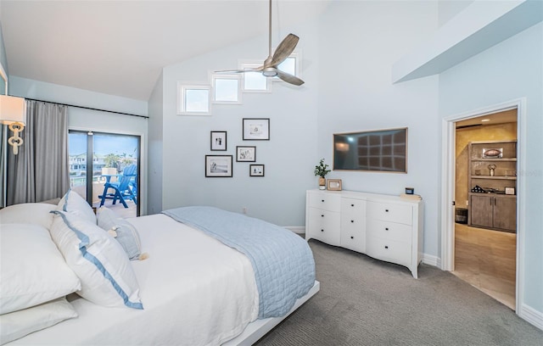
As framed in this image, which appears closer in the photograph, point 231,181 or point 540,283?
point 540,283

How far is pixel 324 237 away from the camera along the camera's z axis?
3525 mm

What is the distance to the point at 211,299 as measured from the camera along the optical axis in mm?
1241

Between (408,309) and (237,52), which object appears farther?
(237,52)

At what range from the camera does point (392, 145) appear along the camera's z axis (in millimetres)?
3283

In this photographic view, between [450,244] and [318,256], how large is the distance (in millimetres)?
1625

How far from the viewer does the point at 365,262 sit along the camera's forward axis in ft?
9.77

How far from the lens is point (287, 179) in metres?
4.27

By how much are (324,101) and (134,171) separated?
410cm

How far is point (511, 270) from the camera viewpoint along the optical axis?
8.94ft

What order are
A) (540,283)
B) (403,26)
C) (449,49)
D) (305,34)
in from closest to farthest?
(540,283) < (449,49) < (403,26) < (305,34)

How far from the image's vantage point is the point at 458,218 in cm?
502

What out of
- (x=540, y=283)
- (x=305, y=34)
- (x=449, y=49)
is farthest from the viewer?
(x=305, y=34)

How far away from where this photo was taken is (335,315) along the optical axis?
1.93m

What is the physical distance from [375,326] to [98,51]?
4821mm

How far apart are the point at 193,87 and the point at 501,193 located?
641 centimetres

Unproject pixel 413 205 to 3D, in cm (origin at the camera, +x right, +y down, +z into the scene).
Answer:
(168, 39, 265)

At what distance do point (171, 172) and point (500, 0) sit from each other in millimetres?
4539

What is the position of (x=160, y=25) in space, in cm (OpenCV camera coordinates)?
(-160, -214, 326)

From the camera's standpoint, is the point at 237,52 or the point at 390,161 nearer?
the point at 390,161

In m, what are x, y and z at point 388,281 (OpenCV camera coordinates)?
(1.29, 1.21, 2.49)

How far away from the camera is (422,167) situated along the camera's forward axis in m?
3.03

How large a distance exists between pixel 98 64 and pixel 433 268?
5673mm
